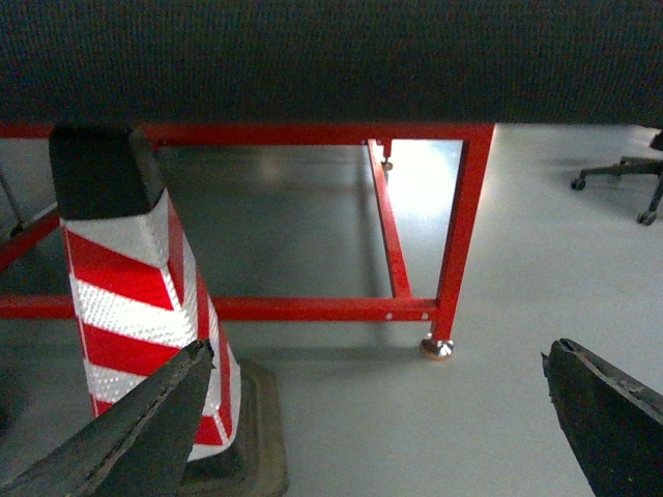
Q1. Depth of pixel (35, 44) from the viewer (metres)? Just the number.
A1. 0.118

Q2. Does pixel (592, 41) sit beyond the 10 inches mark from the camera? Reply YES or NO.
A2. NO

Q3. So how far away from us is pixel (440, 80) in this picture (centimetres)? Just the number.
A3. 12.2

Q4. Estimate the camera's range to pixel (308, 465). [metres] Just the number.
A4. 0.770

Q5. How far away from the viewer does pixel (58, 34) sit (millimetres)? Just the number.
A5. 115

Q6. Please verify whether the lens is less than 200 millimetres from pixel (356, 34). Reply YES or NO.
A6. YES

